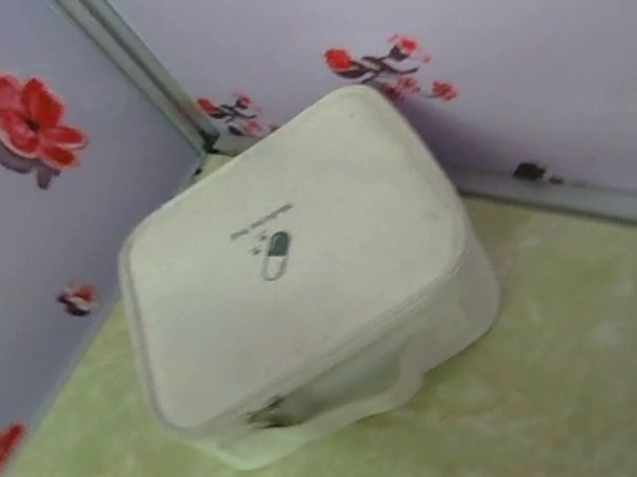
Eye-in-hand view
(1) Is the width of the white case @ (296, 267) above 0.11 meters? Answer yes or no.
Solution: Yes
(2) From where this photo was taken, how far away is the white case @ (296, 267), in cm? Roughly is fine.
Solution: About 47 centimeters
